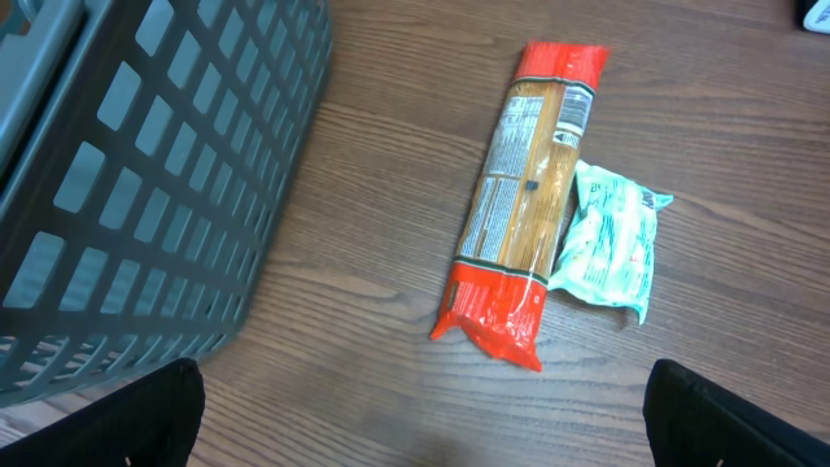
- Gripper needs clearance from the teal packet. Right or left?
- Left
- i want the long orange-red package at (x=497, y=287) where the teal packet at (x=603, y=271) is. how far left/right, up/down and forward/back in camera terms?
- Right 8.6 cm, up 1.2 cm, forward 0.5 cm
